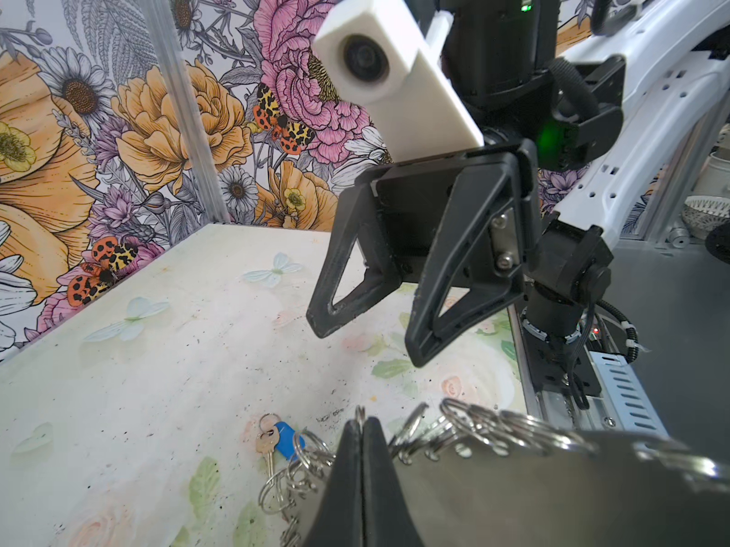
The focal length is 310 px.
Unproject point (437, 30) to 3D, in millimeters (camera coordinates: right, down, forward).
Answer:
(31, -97, 128)

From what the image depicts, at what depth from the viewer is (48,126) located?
49.3 cm

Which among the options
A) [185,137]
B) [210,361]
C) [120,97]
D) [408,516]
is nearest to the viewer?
[408,516]

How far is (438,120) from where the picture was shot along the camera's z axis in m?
0.15

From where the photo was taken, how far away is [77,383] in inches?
16.18

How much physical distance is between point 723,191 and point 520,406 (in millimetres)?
689

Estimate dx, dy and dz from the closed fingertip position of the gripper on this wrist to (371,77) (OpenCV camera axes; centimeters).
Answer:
(0.4, -12.3, 2.8)

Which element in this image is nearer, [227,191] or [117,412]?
[117,412]

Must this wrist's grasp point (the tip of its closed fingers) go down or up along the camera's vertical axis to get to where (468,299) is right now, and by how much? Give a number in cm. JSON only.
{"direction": "up", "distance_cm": 3.7}

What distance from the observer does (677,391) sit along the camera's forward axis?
14.09 inches

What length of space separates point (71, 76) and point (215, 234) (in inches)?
13.92

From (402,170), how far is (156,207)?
2.418ft

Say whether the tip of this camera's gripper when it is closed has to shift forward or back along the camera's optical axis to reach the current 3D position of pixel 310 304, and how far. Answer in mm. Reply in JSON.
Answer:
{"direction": "forward", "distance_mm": 46}

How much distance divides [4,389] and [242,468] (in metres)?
0.37

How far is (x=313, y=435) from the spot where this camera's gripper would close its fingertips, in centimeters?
25.9

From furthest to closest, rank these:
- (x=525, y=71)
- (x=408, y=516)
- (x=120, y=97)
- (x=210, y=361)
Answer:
(x=120, y=97) → (x=210, y=361) → (x=525, y=71) → (x=408, y=516)

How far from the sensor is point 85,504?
0.30m

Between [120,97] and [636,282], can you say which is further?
[120,97]

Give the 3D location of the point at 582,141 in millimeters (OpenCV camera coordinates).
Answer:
(150, -86, 210)

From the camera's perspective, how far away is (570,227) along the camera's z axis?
1.128 feet

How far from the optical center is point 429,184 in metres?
0.15

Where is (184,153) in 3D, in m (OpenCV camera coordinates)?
(-0.451, -0.282, 0.756)

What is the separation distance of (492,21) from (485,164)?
0.09 m

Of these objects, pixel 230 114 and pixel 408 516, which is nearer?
pixel 408 516

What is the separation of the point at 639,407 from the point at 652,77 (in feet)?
1.02

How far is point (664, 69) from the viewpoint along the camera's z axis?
0.27 meters

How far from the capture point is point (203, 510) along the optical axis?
0.944 feet
